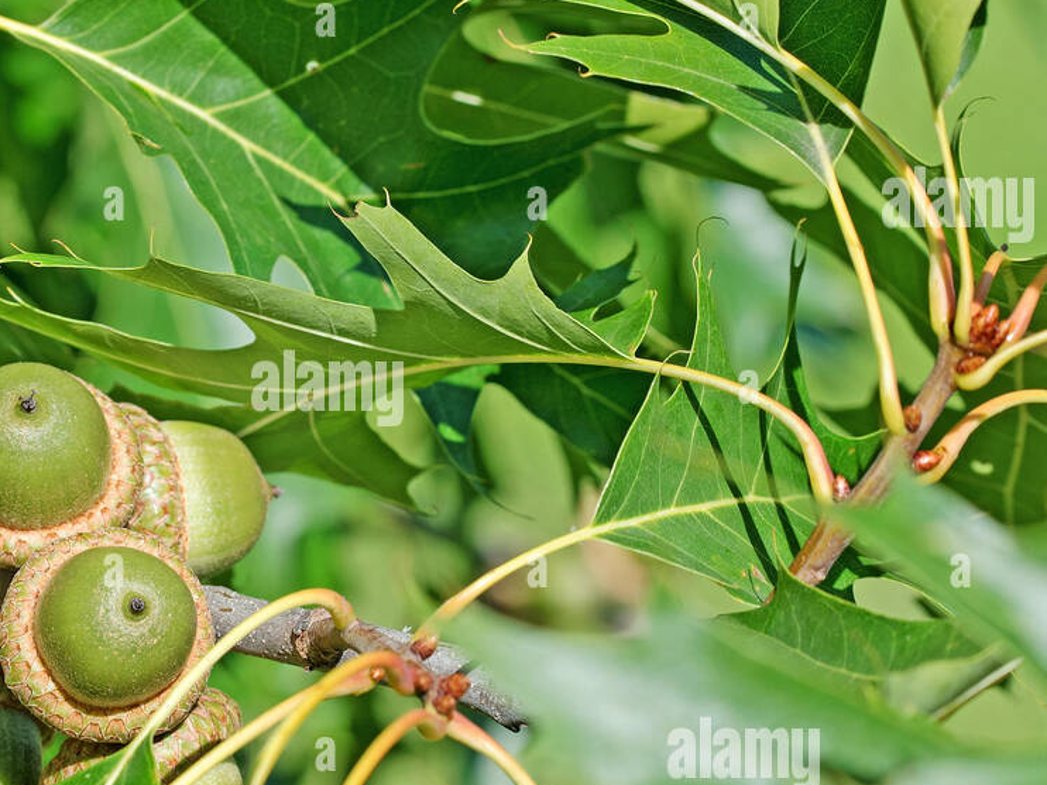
the brown branch near (881, 469) depth from viewpoint (cm) ... 25.7
camera range gap pixel (366, 139) over pixel (916, 645) (cm) ... 4.5
sensor-to-pixel (33, 648) distance (cm) ... 25.4
est. distance pixel (33, 648) to the brown branch near (881, 469) (cm) ... 8.4
3D dist pixel (699, 442) to pixel (366, 139) (cm) ... 5.3
pixel (699, 442) depth (cm) ... 26.3
